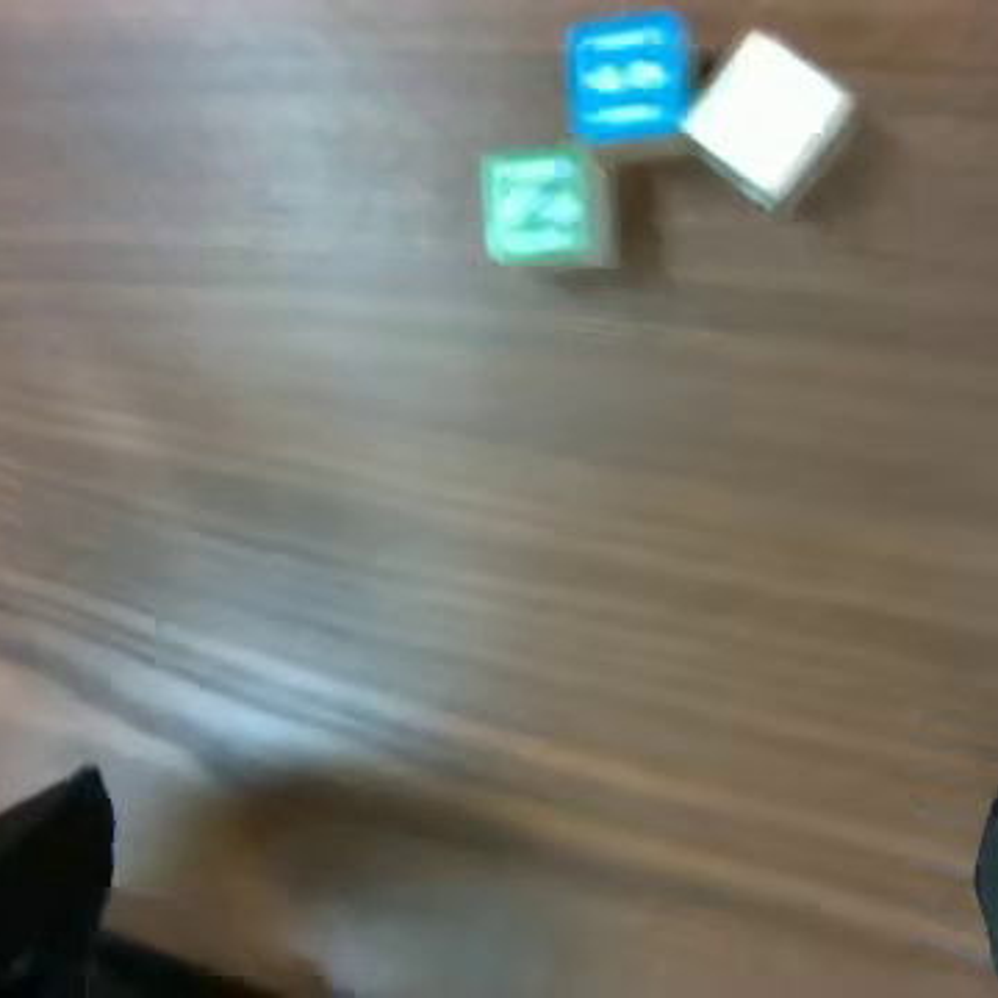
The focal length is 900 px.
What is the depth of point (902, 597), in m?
0.264
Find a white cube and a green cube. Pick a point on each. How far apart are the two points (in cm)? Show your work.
White cube: at (769, 117), depth ≈ 23.0 cm
Green cube: at (547, 209), depth ≈ 25.0 cm
Difference across the image ≈ 5.9 cm
Depth difference = 25.0 - 23.0 = 2.0 cm
Distance = √(difference across the image² + depth difference²) = √(5.9² + 2.0²) = 6.2 cm
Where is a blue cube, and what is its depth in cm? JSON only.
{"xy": [627, 79], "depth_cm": 23.9}
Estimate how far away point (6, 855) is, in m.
0.077
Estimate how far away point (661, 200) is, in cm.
27.0
